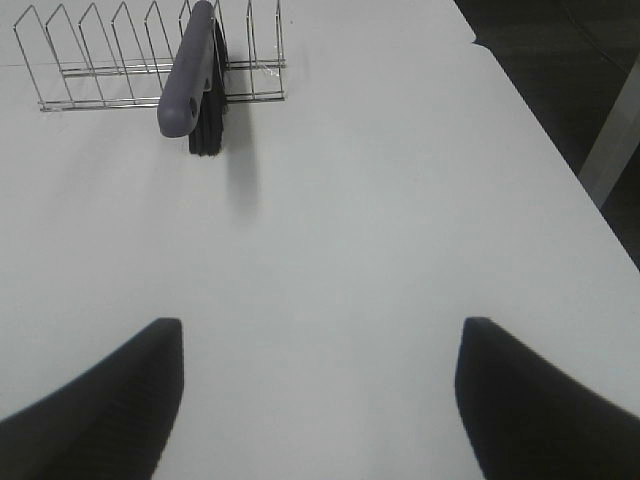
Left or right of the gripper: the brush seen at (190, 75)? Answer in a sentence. Relative to the end effector, the brush seen at (190, 75) falls on the left.
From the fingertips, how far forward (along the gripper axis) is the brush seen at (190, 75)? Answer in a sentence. In the pointing direction, the distance still to close between the jaws and the brush seen at (190, 75) is 0.356 m.
